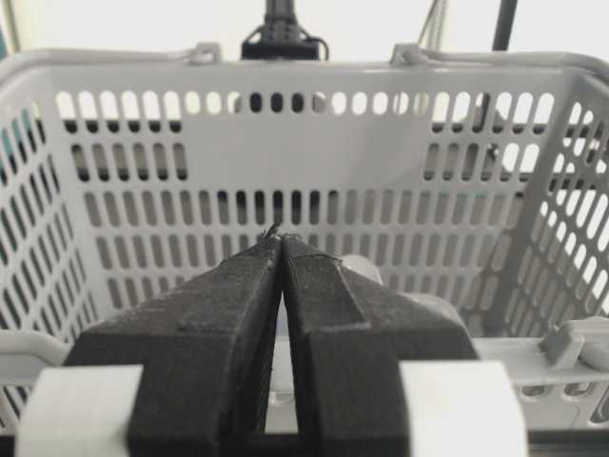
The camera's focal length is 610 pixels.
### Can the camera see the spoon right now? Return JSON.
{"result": false}

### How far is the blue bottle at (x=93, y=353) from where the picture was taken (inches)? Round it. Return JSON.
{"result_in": null}

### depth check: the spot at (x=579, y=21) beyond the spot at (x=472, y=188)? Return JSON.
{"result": true}

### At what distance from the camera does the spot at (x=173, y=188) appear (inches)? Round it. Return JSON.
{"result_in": 20}

